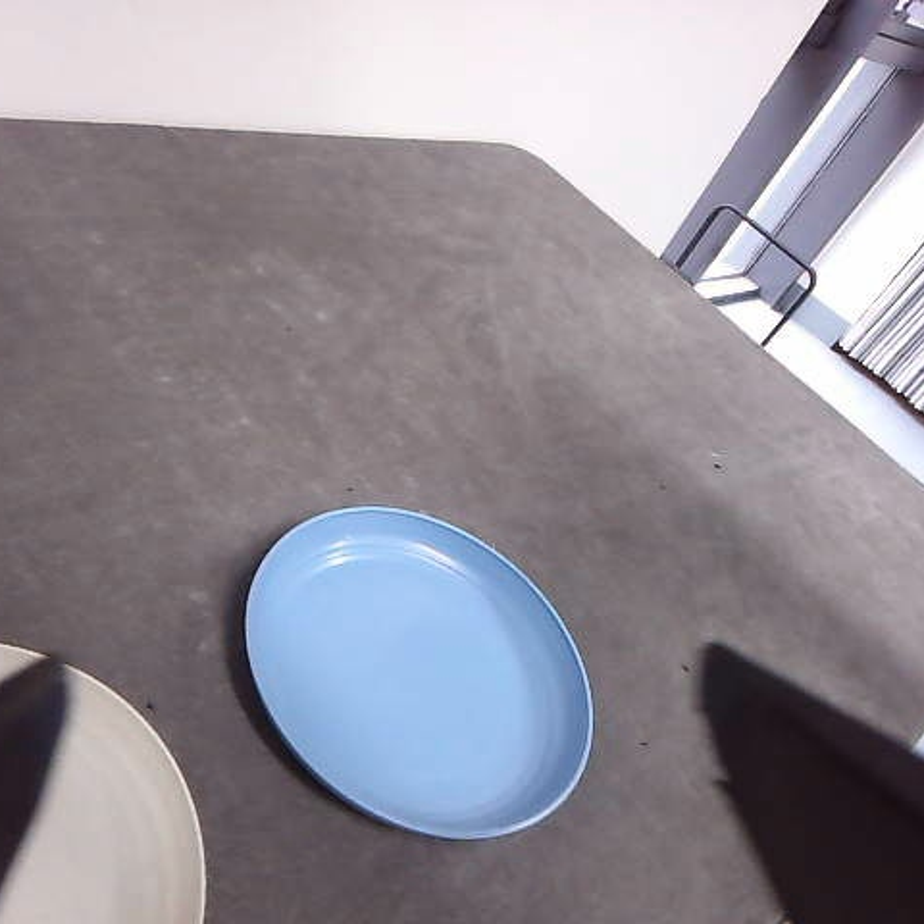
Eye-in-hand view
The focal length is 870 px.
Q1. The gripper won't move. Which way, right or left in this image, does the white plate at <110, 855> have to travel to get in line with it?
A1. Right

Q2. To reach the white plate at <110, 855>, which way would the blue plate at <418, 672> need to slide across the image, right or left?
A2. Left

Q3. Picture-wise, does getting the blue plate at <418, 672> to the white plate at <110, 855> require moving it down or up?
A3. Down

